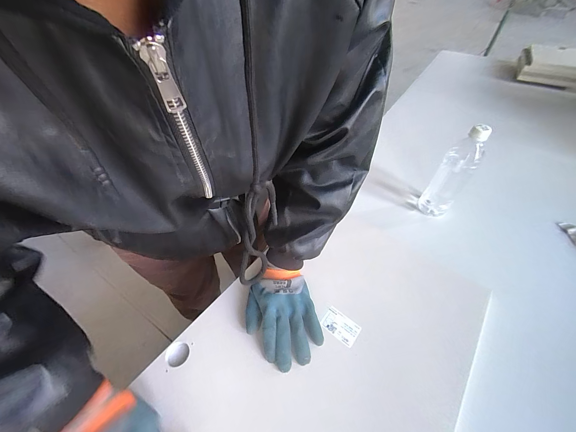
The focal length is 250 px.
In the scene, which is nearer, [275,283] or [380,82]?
[380,82]

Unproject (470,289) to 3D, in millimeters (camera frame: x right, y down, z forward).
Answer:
(334, 134, 451)

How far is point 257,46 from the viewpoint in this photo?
17.4 cm

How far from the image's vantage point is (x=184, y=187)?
0.641 feet

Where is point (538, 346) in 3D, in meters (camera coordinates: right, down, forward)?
(0.701, 0.366, 0.688)

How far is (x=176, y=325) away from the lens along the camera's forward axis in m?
1.247

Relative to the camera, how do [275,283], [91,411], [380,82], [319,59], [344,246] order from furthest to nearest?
[344,246], [275,283], [91,411], [380,82], [319,59]

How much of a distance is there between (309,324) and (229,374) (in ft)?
0.484

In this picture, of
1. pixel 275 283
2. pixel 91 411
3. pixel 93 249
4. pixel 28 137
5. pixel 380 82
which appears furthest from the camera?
pixel 93 249

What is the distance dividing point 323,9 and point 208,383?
1.540 feet

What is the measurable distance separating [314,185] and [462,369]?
0.346 meters

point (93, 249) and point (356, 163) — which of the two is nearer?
point (356, 163)

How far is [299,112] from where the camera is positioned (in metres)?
0.229

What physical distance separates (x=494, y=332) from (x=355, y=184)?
33.34 inches

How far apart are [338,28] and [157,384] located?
483 mm

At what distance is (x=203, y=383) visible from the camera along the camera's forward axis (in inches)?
14.74

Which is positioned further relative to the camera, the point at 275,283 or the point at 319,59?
the point at 275,283

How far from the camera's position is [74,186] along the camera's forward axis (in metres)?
0.172

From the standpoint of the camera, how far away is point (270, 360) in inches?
14.89

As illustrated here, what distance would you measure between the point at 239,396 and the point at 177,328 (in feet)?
3.394

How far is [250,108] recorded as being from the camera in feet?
0.525

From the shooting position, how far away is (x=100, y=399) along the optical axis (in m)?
0.296

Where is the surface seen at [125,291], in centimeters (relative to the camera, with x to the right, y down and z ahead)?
(-86.5, 40.3, 131.4)
